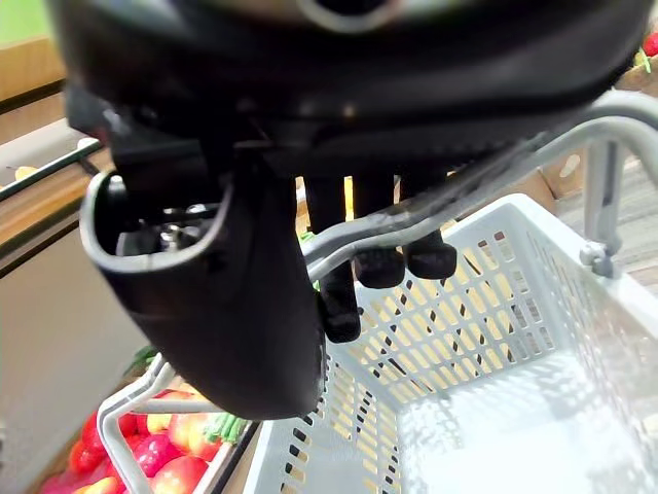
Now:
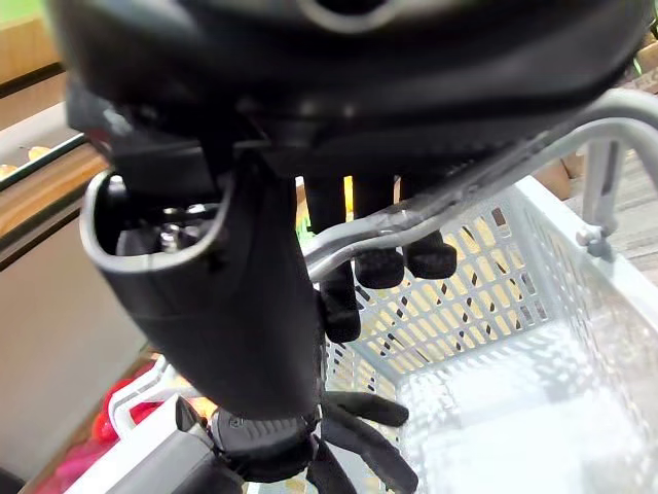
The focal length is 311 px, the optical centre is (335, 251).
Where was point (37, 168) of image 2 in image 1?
[24, 186]
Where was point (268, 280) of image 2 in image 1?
on the gripper
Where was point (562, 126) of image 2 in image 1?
on the gripper
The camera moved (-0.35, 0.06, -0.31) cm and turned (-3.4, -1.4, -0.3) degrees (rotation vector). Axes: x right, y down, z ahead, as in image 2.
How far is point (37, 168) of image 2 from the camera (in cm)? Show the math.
Match in image 1: (24, 186)
Lens distortion: small
With the camera's turn undone = (24, 186) rotated by (3.4, 1.4, 0.3) degrees = (35, 167)
Disparity in x = 35 - 37 = -2 px, too small to triangulate
Depth by eye ≈ 53.9 cm
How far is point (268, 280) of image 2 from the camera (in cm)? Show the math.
Match in image 1: it moves with the camera, so can't triangulate
Depth by eye ≈ 6.3 cm
